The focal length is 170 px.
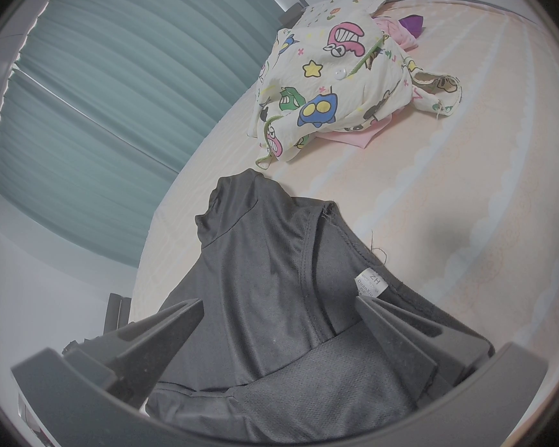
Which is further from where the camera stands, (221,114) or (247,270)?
(221,114)

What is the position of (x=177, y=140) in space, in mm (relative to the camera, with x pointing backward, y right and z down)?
(-1190, -879, -710)

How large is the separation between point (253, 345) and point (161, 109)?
1.61m

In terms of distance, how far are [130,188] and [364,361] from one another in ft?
6.51

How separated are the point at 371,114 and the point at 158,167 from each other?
1.71 meters

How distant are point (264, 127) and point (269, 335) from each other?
0.777 ft

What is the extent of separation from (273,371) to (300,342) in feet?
0.14

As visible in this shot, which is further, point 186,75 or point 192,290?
point 186,75

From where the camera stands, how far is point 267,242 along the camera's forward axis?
0.599ft

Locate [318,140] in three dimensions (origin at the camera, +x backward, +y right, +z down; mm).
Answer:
(-218, 57, -117)

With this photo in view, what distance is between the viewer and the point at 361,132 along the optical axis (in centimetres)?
15.9

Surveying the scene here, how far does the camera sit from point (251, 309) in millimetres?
170

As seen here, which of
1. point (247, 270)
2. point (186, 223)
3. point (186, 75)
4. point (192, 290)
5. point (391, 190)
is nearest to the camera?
point (391, 190)

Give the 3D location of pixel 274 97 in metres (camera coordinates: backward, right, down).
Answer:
(-0.187, -0.006, -0.167)

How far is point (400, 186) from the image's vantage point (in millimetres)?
126

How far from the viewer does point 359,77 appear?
11.2 cm

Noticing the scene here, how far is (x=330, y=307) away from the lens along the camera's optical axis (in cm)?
12.4

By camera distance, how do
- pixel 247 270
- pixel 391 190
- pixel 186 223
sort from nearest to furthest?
pixel 391 190 < pixel 247 270 < pixel 186 223

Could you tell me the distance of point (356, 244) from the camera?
0.13 meters

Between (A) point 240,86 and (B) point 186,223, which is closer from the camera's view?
(B) point 186,223

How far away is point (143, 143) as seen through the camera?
1.08 m

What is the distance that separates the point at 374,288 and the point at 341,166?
0.13 meters

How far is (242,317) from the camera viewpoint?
0.17 m
